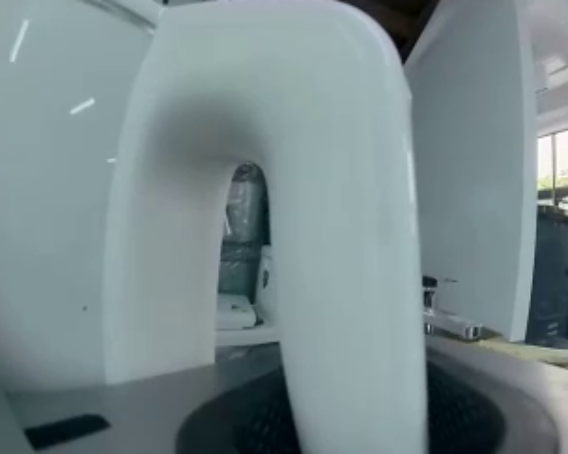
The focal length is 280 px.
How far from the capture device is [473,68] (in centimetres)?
107.5

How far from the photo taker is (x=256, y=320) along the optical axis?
1.083 metres

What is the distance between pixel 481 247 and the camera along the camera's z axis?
966 mm

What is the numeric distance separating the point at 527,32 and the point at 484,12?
12.62 inches

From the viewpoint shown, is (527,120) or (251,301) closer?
(527,120)

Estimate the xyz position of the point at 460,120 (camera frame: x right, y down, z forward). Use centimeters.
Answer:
(85.7, -53.9, 115.7)

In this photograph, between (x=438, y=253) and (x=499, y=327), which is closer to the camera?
(x=499, y=327)

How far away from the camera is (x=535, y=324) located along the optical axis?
0.967m

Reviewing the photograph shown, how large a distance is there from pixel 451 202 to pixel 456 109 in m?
0.511

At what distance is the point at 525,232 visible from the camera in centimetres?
77.2

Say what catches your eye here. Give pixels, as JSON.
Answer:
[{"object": "arched white kettle handle", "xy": [342, 292]}]

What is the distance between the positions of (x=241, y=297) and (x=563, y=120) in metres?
8.025

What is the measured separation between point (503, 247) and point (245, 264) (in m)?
1.171

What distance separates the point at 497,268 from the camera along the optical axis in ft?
2.840

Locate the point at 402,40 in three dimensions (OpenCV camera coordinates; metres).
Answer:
(0.733, -1.276, 1.555)

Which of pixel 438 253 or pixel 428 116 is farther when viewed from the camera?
pixel 428 116

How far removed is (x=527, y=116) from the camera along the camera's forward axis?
77.8 cm

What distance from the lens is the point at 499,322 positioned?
82.5cm
